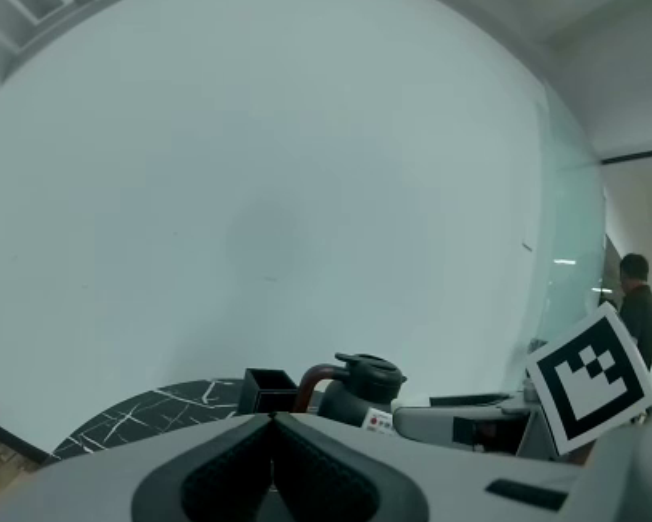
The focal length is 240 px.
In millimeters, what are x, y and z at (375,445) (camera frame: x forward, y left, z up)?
(71, -20, -63)

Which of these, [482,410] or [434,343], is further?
[434,343]

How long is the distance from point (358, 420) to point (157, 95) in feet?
3.12

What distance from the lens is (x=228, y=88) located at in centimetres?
61.6

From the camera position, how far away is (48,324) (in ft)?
1.42

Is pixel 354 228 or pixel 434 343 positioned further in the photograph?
pixel 434 343

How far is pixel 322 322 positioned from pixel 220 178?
50.4cm

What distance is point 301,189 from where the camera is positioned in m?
0.68

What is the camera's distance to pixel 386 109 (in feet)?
2.51

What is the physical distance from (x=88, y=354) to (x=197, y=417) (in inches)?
18.74

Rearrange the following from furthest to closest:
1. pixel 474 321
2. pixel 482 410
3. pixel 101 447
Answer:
pixel 474 321 → pixel 101 447 → pixel 482 410

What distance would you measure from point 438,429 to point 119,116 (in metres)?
0.97

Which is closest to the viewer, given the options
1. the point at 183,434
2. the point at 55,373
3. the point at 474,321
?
the point at 183,434

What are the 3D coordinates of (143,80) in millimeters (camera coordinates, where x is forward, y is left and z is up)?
(535, 524, 590)

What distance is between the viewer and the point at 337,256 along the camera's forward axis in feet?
2.32

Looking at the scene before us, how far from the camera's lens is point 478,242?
2.866ft

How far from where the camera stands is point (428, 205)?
0.80 metres

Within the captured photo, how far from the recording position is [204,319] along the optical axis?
23.35 inches

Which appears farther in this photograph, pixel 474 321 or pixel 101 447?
pixel 474 321

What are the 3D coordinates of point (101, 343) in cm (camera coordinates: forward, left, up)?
(49.4, 65.4, -23.3)

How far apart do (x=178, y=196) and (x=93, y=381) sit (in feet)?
2.14

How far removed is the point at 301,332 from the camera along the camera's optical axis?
676 mm

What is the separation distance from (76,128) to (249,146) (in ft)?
1.89
